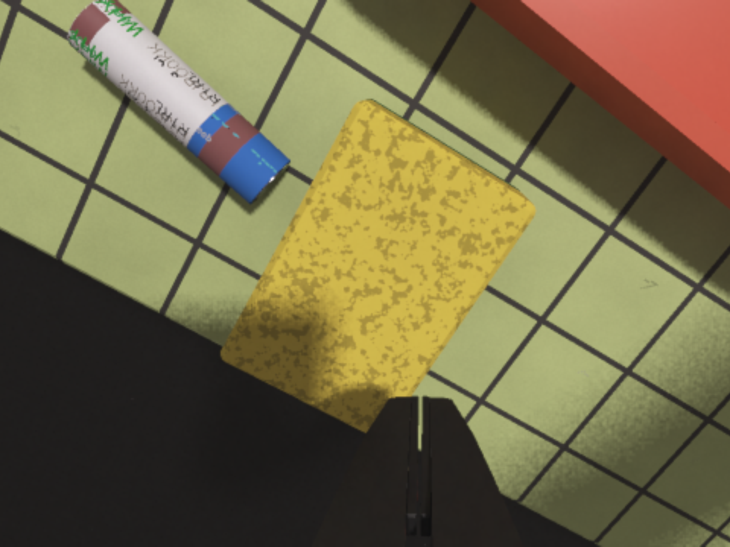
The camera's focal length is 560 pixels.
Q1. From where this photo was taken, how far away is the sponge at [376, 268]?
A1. 6.3 inches

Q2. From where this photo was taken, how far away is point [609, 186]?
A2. 6.8 inches

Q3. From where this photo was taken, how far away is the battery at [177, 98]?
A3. 6.3 inches

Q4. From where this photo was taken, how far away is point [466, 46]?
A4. 6.5 inches

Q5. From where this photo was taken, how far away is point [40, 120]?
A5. 7.2 inches

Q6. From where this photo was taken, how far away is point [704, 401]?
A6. 7.7 inches

